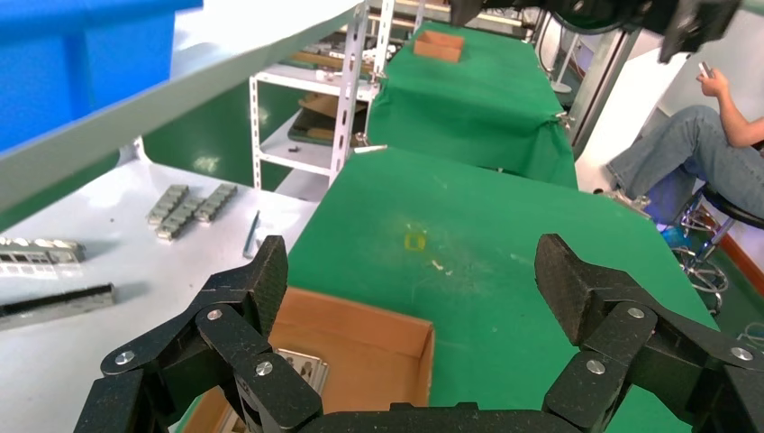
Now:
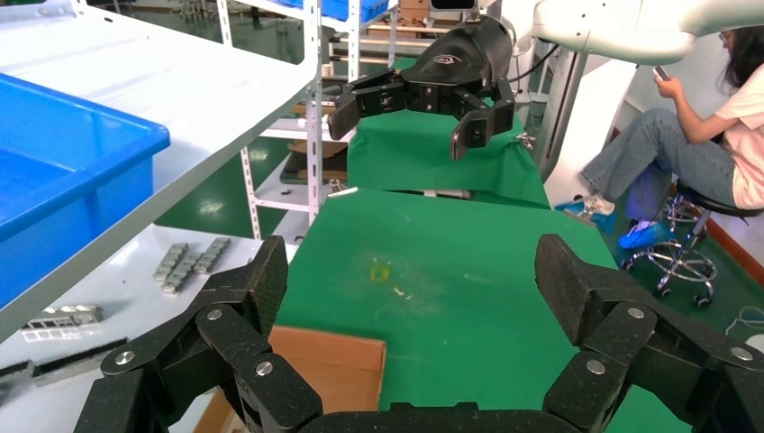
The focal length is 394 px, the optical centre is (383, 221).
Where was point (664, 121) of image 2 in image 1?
[706, 119]
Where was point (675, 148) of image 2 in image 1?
[712, 150]
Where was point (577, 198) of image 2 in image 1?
[596, 191]
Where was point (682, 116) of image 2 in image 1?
[725, 117]
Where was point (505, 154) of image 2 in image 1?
[539, 133]
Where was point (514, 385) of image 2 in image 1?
hidden
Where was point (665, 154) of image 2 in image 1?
[700, 156]
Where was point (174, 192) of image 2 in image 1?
[194, 88]
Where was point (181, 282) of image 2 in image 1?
[179, 228]
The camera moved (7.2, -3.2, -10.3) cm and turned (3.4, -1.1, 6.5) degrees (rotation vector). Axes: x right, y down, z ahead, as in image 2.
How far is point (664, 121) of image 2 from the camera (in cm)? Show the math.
Same point in image 1: (706, 119)
Lens distortion: small
With the camera's turn undone = (706, 119) rotated by (-3.4, 1.1, -6.5) degrees = (701, 106)
Disparity in x = 701 - 664 = 37 px
Pixels from centre = 701 - 383 = 318 px
Depth = (focal length * move right - pixels from centre * move ahead) / disparity = (394 * 7.2 - 318 * (-10.3)) / 37 = (2836.8 - (-3275.4)) / 37 = 6112.2 / 37 = 165.2 cm
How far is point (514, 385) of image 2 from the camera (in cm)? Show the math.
Same point in image 1: hidden, so can't triangulate
Depth: about 53.1 cm
